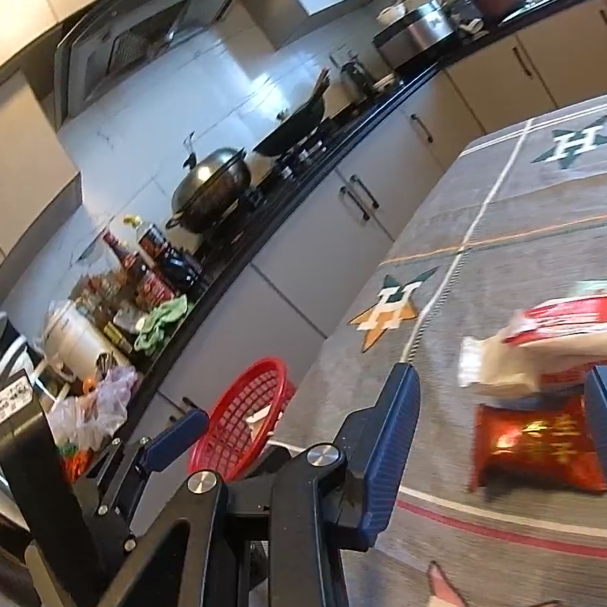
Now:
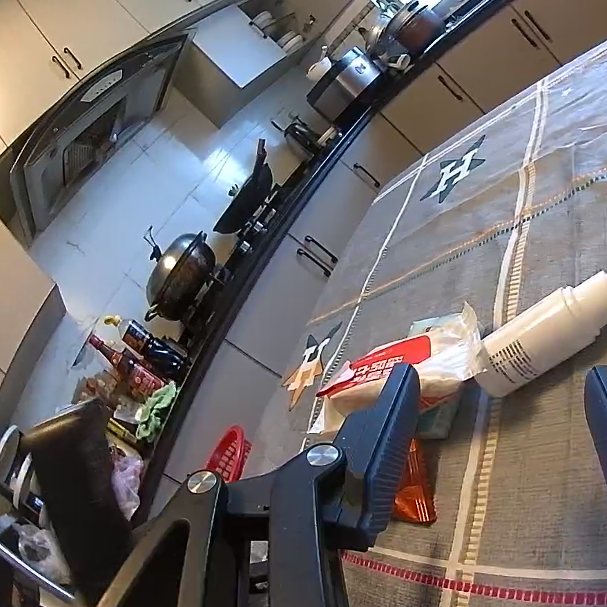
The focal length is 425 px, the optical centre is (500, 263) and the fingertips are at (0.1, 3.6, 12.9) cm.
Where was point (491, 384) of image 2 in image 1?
out of view
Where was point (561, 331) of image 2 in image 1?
out of view
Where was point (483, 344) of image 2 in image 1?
out of view
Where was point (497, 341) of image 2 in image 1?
out of view
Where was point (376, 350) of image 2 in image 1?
[550, 302]
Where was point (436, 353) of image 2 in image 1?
out of view
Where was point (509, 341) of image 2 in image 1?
out of view
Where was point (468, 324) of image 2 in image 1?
out of view
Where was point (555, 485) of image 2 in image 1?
out of view
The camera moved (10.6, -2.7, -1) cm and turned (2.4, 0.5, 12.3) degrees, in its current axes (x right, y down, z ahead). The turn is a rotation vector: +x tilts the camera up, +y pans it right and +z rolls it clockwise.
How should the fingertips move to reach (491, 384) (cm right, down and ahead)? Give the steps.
In image 1: out of view, so can't triangulate
Depth by eye ≈ 19.7 cm
Right of the camera ≈ -0.4 cm
Down from the camera ≈ 5.8 cm
From the fingertips = (right, down, depth) - fingertips = (-0.4, 5.8, 19.7) - (0.1, 3.6, 12.9) = (-0.5, 2.2, 6.8) cm
Is that point where the fingertips would close? no
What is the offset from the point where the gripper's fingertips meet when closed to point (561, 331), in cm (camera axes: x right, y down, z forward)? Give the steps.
In image 1: out of view, so can't triangulate
Depth by eye ≈ 18.6 cm
Right of the camera = (x - centre x) × depth / focal length = (561 - 500) × 18.6 / 425 = 2.7 cm
Down from the camera = (y - centre y) × depth / focal length = (331 - 263) × 18.6 / 425 = 3.0 cm
From the fingertips = (right, down, depth) - fingertips = (2.7, 3.0, 18.6) - (0.1, 3.6, 12.9) = (2.6, -0.6, 5.7) cm
Is that point where the fingertips would close? no
